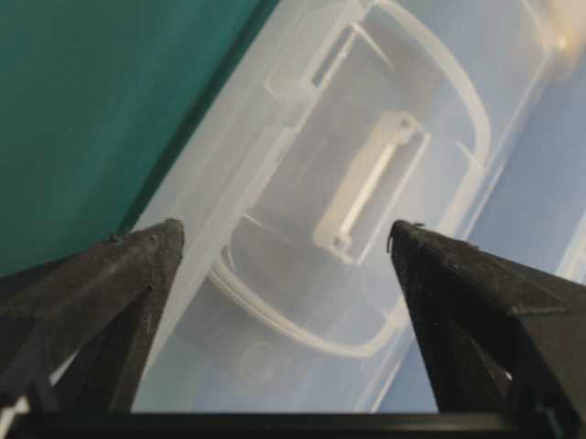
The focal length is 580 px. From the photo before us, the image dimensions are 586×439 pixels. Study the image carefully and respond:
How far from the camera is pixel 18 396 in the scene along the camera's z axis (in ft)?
0.292

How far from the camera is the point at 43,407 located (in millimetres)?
92

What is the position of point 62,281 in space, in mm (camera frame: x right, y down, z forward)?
(-42, 13, 111)

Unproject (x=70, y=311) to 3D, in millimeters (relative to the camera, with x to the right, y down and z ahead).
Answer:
(-36, 16, 100)

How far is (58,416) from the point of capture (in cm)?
9.7

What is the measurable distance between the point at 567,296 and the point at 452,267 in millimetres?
24

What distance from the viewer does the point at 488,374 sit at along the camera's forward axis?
12.7cm

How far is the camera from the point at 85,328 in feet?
0.346

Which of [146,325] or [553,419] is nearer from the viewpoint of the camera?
[553,419]

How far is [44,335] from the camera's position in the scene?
9.2 centimetres

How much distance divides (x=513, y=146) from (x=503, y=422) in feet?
0.839

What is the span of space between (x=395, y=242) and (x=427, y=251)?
27 millimetres

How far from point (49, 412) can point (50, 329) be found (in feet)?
0.046

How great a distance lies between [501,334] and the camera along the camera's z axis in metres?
0.096

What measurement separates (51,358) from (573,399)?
80mm

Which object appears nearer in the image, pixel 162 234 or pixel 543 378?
pixel 543 378

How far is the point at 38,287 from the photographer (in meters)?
0.107

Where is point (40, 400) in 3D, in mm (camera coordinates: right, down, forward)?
(-38, 29, 91)

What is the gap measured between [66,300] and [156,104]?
4.91 inches

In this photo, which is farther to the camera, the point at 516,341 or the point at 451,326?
the point at 451,326

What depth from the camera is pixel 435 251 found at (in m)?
0.131
